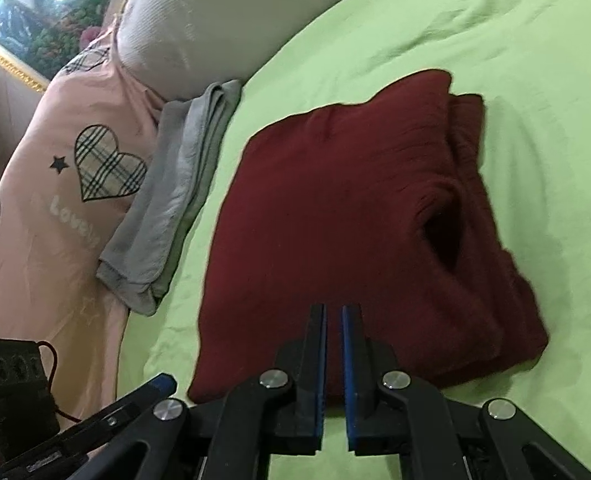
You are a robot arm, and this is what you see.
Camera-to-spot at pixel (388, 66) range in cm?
34.3 centimetres
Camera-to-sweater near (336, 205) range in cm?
20.1 centimetres
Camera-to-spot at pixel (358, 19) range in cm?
42.1 centimetres
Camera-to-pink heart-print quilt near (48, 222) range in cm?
57.5 centimetres
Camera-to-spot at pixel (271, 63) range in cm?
60.1 centimetres
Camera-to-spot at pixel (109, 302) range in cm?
68.2 centimetres
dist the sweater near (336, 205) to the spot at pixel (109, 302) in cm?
68.0 centimetres
